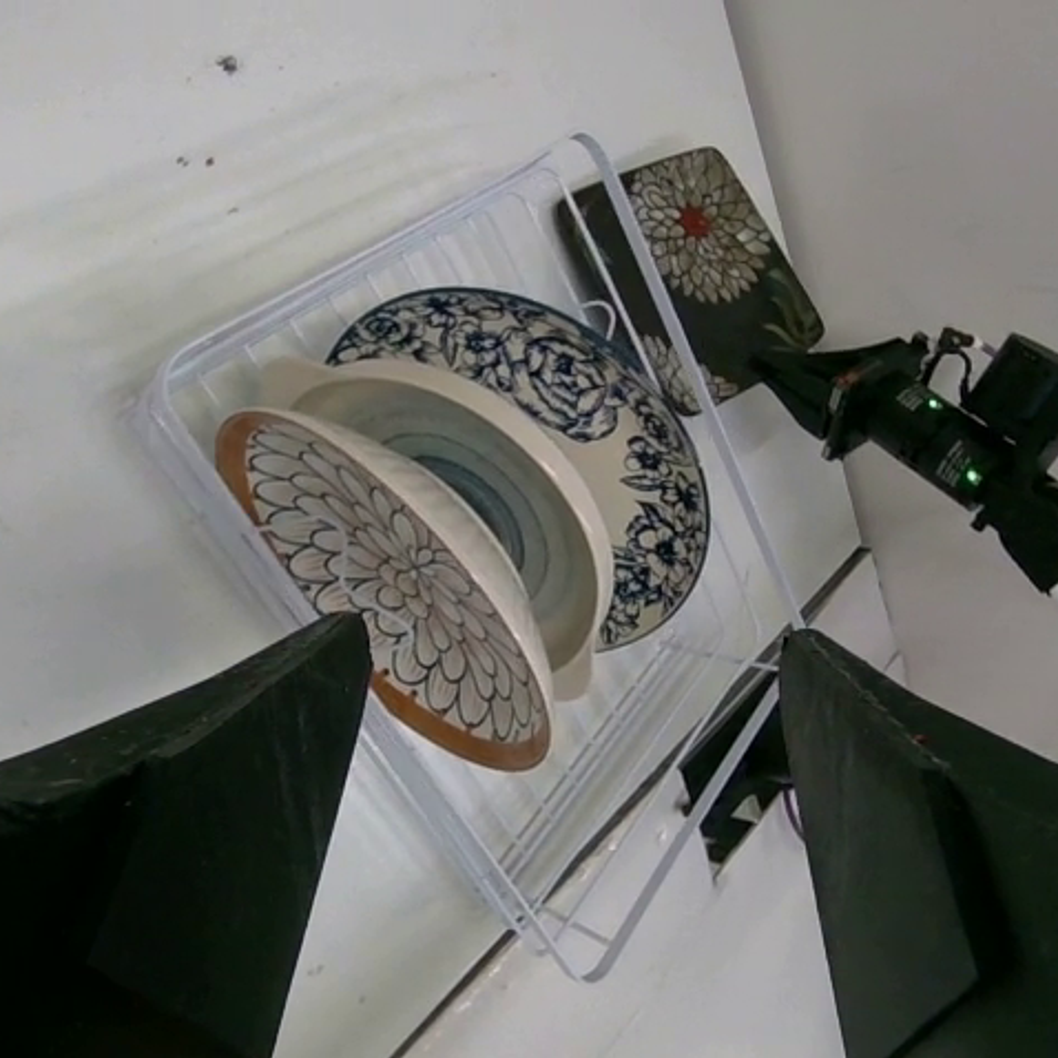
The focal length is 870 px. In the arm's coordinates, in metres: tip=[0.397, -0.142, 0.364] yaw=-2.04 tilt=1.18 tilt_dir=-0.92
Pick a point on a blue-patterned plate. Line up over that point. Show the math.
Blue-patterned plate: pixel (503, 341)
Going straight down, the gripper lands at: (27, 622)
Error right in the picture ~ 0.150 m
Error up in the picture ~ 0.133 m
Picture right, in the arm's axes = (cos(yaw), sin(yaw)) = (cos(-2.04), sin(-2.04)) = (-0.452, -0.892)
Picture up, in the arm's axes = (-sin(yaw), cos(yaw)) = (0.892, -0.452)
Move = error right * picture right + error up * picture up = 0.150 * (-0.452, -0.892) + 0.133 * (0.892, -0.452) = (0.051, -0.194) m
Goal = tip + move = (0.397, -0.142) + (0.051, -0.194) = (0.448, -0.336) m
Length of the move = sqrt(0.051**2 + (-0.194)**2) = 0.201 m
Lined up before moving (within 0.02 m)? 0.201 >= 0.02, so no
